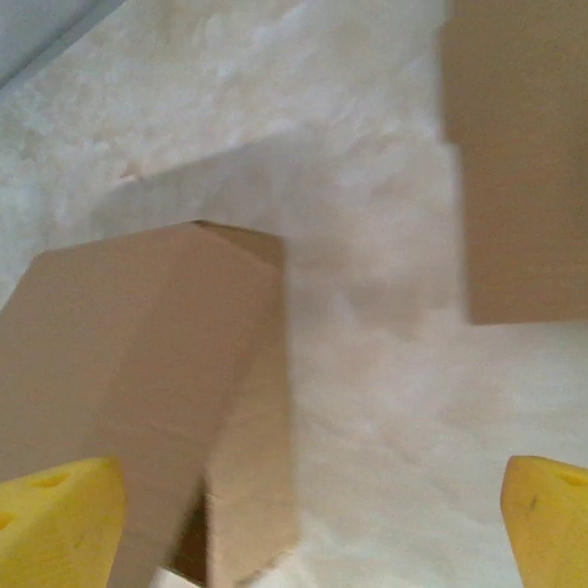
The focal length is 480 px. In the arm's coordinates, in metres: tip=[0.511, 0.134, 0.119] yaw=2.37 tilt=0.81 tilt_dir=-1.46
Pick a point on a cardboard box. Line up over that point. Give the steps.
Cardboard box: at (132, 348)
Where the gripper would land: (493, 401)
Error right in the picture ≈ -0.104 m
Error up in the picture ≈ 0.020 m
Picture right, in the arm's axes = (cos(yaw), sin(yaw)) = (cos(2.37), sin(2.37)) = (-0.717, 0.697)
Picture up, in the arm's axes = (-sin(yaw), cos(yaw)) = (-0.697, -0.717)
Move = error right × picture right + error up × picture up = -0.104 × (-0.717, 0.697) + 0.020 × (-0.697, -0.717) = (0.061, -0.087) m
Target = tip + move = (0.511, 0.134) + (0.061, -0.087) = (0.572, 0.047) m
Distance to move = √(0.061² + (-0.087)²) = 0.106 m
Lined up before the move (within 0.02 m)? 0.106 ≥ 0.02, so no
